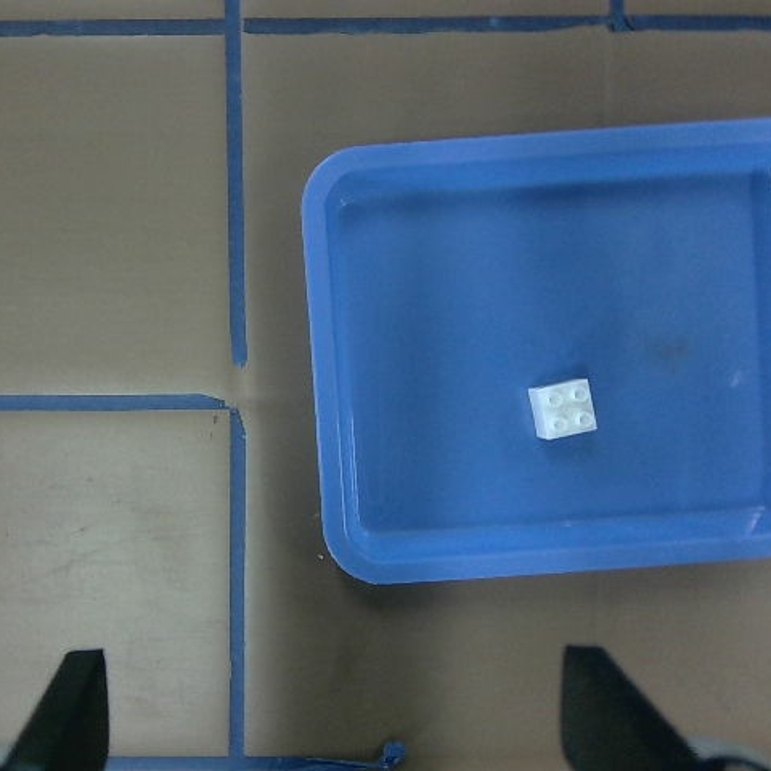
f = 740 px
Measured left/right from the fingertips, the white block sits 16.1 centimeters right.
In the wrist camera frame, the gripper points at the white block by going up.
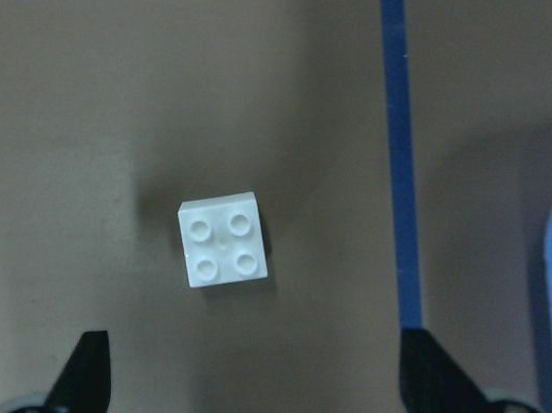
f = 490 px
Measured left/right from the fingertips, the white block sits 1.2 centimeters left.
In the wrist camera frame, the gripper points at the white block by going up.
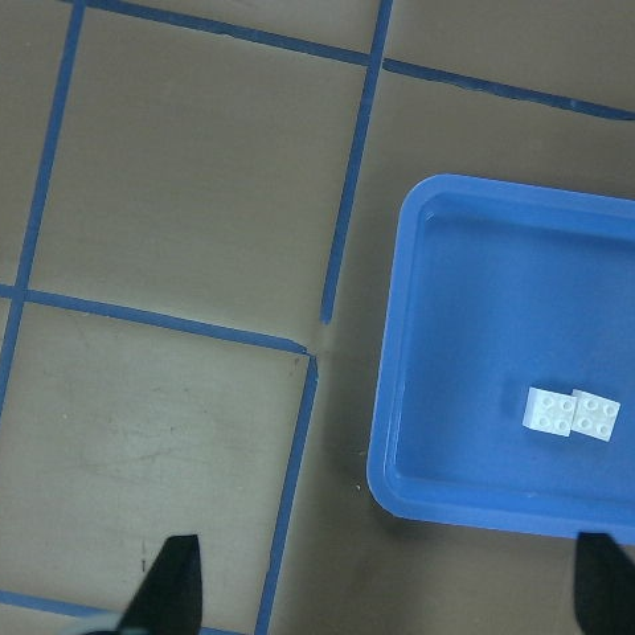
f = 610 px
Measured left/right from the fingertips, the white block at column 549, row 410 sits 14.7 centimeters right.
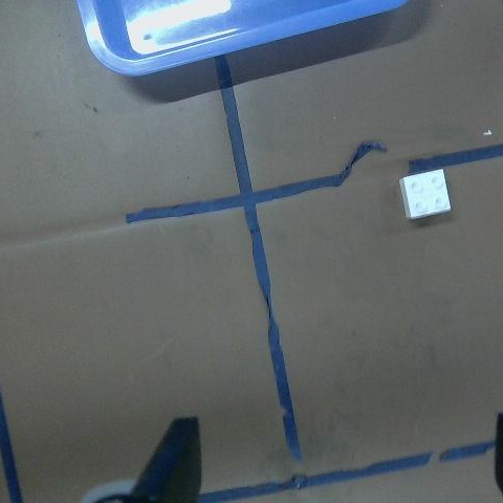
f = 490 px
Measured left/right from the fingertips, the white block sits 7.7 centimeters right.
